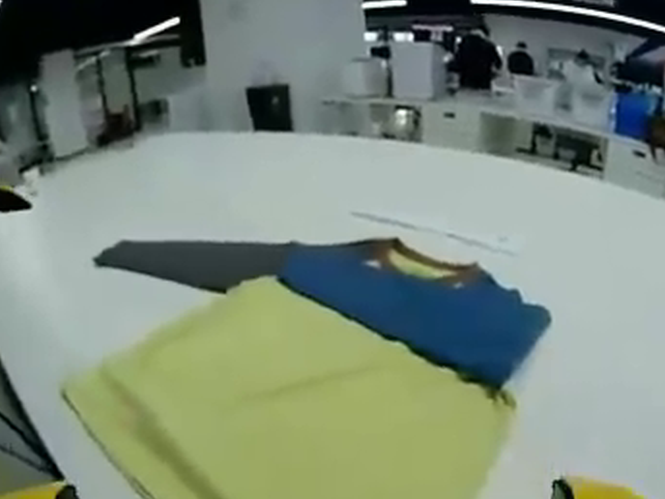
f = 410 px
the spot at pixel (246,153) distance to camera = 1.240 m
nearer item, the spot at pixel (55,248) vs the table at (631,366) = The table at (631,366)
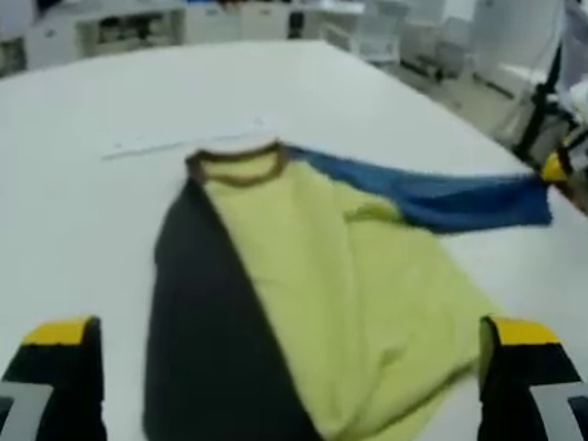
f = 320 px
the garment at (307,315) distance to camera = 0.260 m
nearer item, the spot at pixel (407,234) vs the spot at pixel (361,26) = The spot at pixel (407,234)
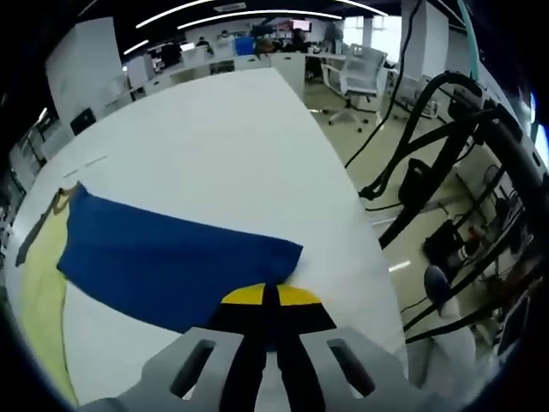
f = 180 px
the blue sleeve at (171,257) distance to camera = 0.133 m
nearer item, the spot at pixel (152,273) vs the spot at pixel (329,70) = The spot at pixel (152,273)
